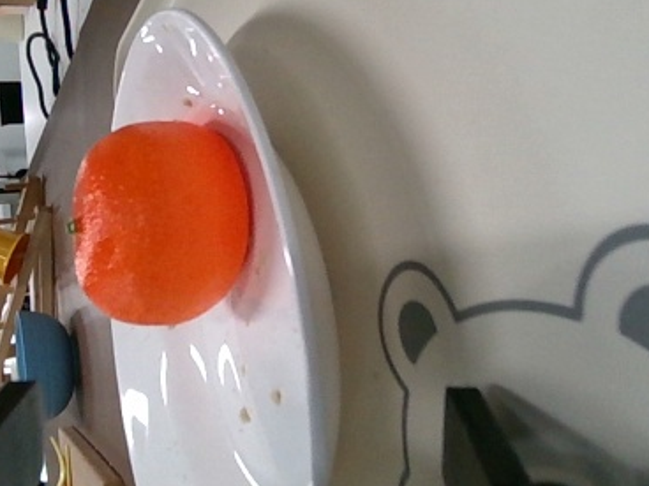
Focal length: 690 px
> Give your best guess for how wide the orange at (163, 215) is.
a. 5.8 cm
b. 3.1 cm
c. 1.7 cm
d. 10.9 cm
a
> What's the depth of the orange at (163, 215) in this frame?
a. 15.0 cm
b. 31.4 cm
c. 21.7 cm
c
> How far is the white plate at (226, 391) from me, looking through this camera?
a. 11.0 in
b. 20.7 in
a
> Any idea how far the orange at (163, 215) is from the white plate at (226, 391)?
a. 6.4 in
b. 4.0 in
b
